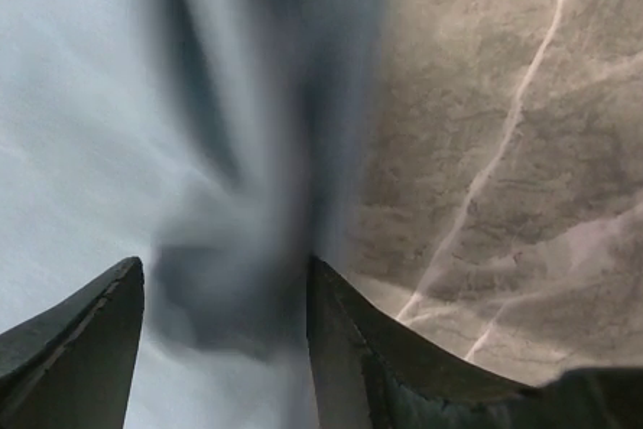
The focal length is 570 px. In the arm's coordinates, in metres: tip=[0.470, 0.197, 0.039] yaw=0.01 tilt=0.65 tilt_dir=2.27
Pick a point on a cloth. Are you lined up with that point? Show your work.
Cloth: pixel (55, 67)
Going straight down, the gripper lands at: (231, 263)
Gap right in the image ≈ -0.056 m
Gap up in the image ≈ 0.049 m
Image right, in the arm's axes = (cos(yaw), sin(yaw)) = (cos(0.01), sin(0.01)) = (1.000, 0.010)
Image up, in the arm's axes = (-sin(yaw), cos(yaw)) = (-0.010, 1.000)
Move = gap right · image right + gap up · image up = -0.056 · (1.000, 0.010) + 0.049 · (-0.010, 1.000) = (-0.056, 0.048) m
Goal = tip + move = (0.470, 0.197) + (-0.056, 0.048) = (0.414, 0.245) m
Distance to move = √((-0.056)² + 0.048²) = 0.074 m
Lined up (within 0.02 m)? 0.074 ≥ 0.02, so no
